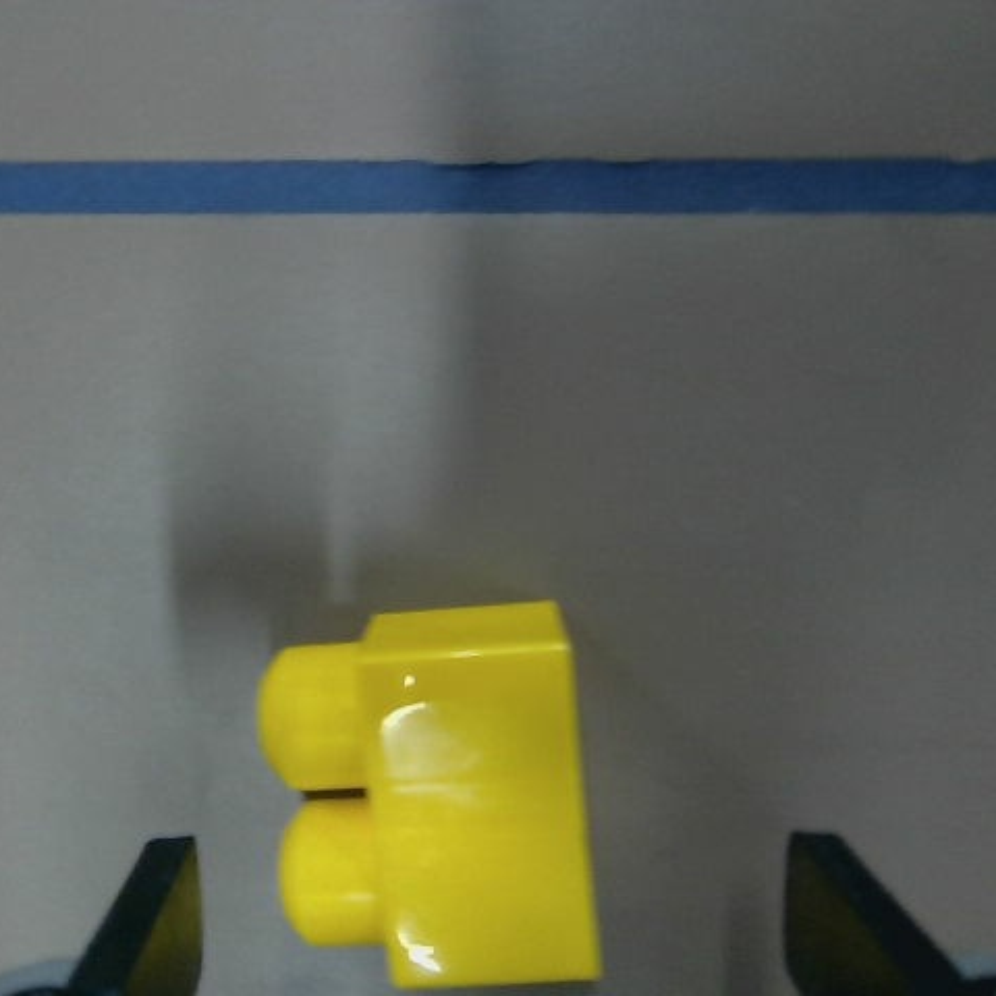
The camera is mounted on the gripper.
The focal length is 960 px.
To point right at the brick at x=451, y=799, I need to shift 0.008 meters left and 0.006 meters up.
